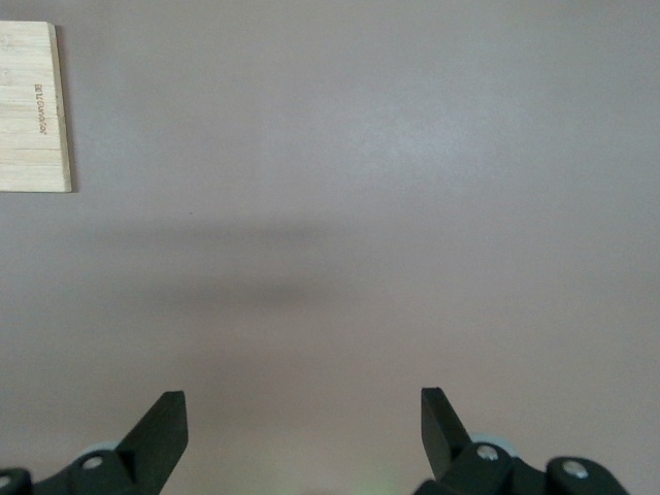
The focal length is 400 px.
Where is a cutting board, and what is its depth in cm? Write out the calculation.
Position in the image: (31, 108)
Edges: (35, 22), (35, 191)
Size in the image = 191 - 22 = 169 px
True size ~ 23.6 cm
Depth = focal length * true size / size in the image = 400 * 23.6 / 169 = 55.9 cm
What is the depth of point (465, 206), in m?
0.604
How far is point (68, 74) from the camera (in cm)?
58.3
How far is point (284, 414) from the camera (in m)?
0.677
